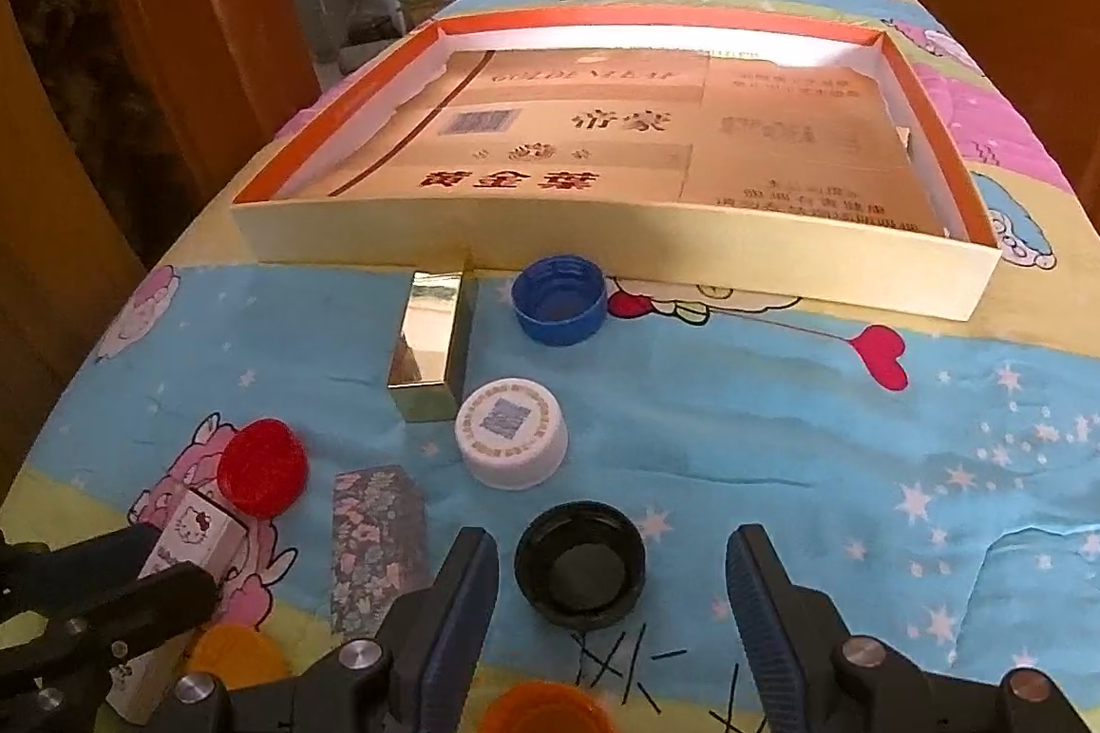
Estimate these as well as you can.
Is this statement true or false: the patterned packet near (376,504) is not to the left of the black cap near (582,551)?
(a) true (b) false
b

Would the patterned packet near (376,504) appear on the right or left if this photo were shown unmirrored?
(a) right (b) left
b

